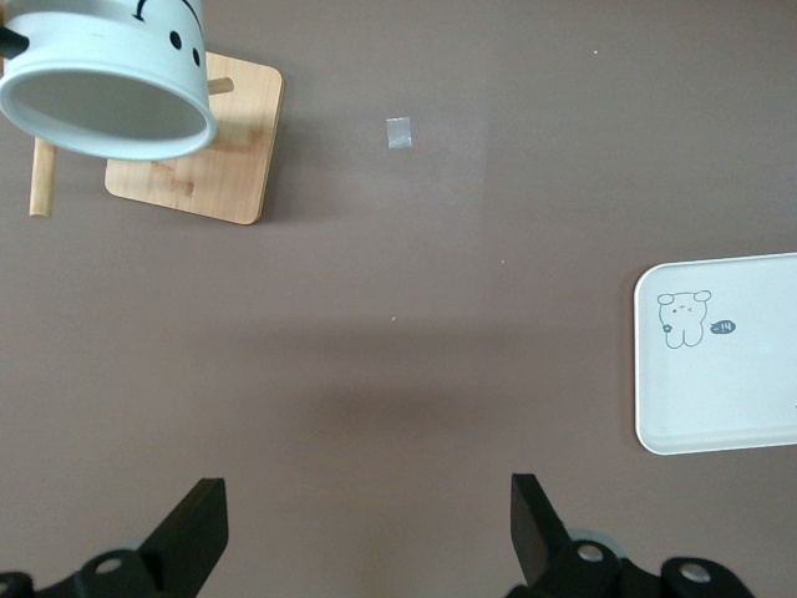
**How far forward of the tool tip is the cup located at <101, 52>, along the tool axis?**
Still 6.1 centimetres.

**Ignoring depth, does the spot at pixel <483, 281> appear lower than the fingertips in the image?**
Nope.

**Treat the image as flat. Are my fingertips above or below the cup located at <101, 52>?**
In the image, the fingertips are below the cup located at <101, 52>.

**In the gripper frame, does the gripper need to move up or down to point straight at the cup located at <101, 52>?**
Move the gripper up.

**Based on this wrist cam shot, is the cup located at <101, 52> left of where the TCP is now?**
Yep

